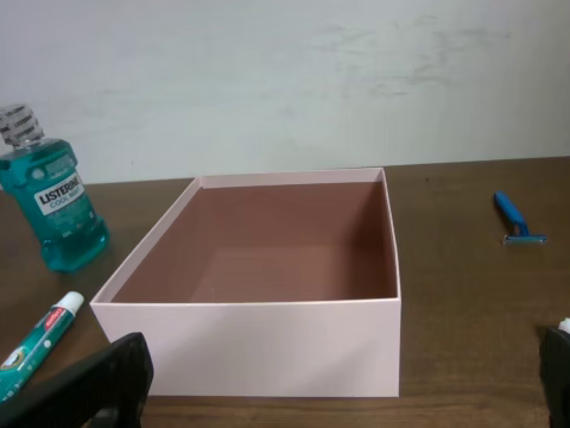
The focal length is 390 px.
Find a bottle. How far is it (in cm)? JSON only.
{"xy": [36, 172], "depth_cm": 38.2}
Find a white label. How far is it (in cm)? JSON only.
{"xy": [59, 195], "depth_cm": 40.1}
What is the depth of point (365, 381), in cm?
25.8
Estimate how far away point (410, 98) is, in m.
0.572
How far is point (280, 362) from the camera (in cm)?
25.2
